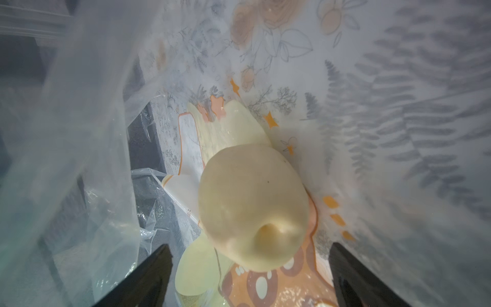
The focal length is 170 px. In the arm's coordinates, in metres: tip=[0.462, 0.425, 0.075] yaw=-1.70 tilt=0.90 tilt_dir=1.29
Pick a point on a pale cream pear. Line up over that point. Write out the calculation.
Pale cream pear: at (252, 207)
Where the gripper would land: (280, 230)
Error right in the picture ≈ -0.009 m
Error up in the picture ≈ 0.019 m
Picture right, in the arm's axes = (cos(yaw), sin(yaw)) = (cos(-1.70), sin(-1.70)) = (-0.129, -0.992)
Picture up, in the arm's axes = (-sin(yaw), cos(yaw)) = (0.992, -0.129)
Move = error right × picture right + error up × picture up = -0.009 × (-0.129, -0.992) + 0.019 × (0.992, -0.129) = (0.020, 0.006) m
Target = tip + move = (0.462, 0.425) + (0.020, 0.006) = (0.482, 0.431) m
Length of the move = √(0.020² + 0.006²) = 0.021 m
Lined up before the move (within 0.02 m)? 0.021 ≥ 0.02, so no
